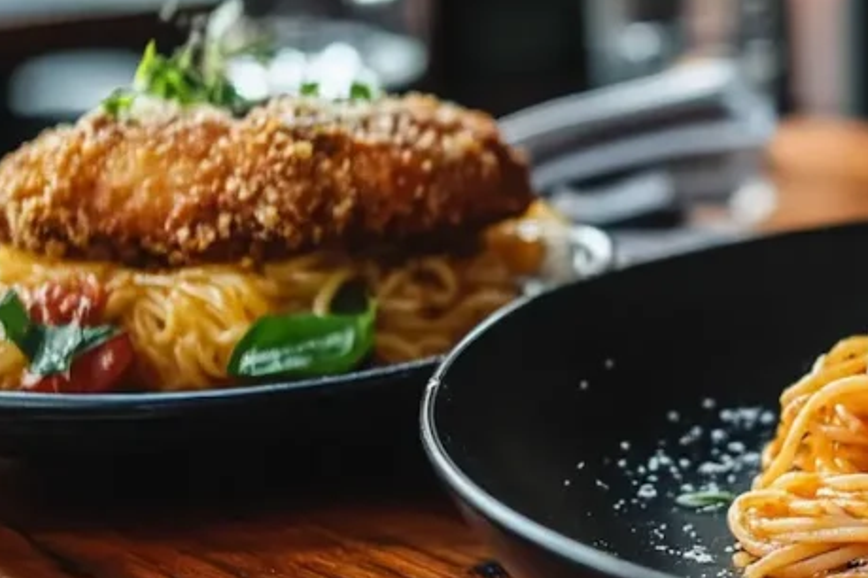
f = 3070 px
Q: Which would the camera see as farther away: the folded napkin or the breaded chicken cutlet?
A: That would be the folded napkin.
